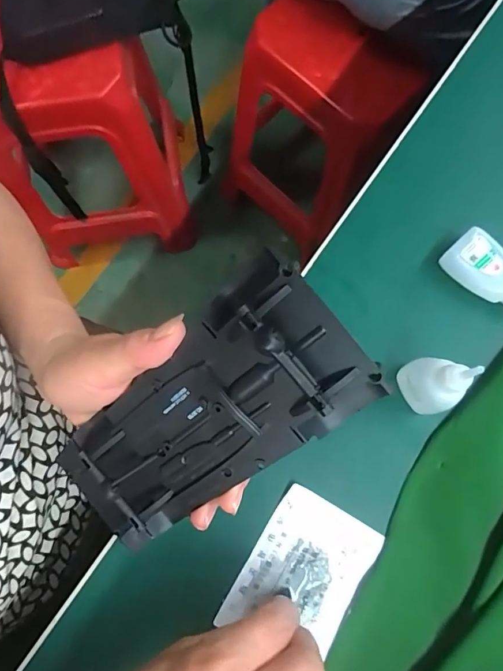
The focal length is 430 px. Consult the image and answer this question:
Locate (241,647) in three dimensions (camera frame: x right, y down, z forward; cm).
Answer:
(-0.4, 14.6, 19.3)

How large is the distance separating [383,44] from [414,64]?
0.174ft

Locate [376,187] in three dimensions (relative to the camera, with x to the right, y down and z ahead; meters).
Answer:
(0.094, -0.109, 0.333)

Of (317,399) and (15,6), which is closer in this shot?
(317,399)

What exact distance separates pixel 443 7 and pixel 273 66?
0.25 meters

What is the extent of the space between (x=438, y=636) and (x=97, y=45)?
2.649 ft

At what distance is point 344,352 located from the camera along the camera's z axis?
163mm

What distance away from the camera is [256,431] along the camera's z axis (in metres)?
0.19

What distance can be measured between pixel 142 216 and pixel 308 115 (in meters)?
0.41

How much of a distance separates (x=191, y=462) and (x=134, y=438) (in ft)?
0.11

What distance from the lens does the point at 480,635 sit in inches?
9.61

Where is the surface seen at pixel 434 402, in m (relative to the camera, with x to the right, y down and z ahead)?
(0.109, 0.041, 0.256)

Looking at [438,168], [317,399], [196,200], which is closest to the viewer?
[317,399]

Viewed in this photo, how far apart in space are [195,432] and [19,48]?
28.71 inches

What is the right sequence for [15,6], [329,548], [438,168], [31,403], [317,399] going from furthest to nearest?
[15,6]
[438,168]
[31,403]
[329,548]
[317,399]

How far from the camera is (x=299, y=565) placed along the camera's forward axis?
0.27m

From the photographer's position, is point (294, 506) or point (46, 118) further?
point (46, 118)

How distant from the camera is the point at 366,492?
0.950ft

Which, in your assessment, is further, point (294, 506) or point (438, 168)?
point (438, 168)

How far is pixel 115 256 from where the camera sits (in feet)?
3.46

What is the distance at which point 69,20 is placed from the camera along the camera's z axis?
644 mm

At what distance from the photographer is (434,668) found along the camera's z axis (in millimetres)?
243

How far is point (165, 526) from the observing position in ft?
0.82
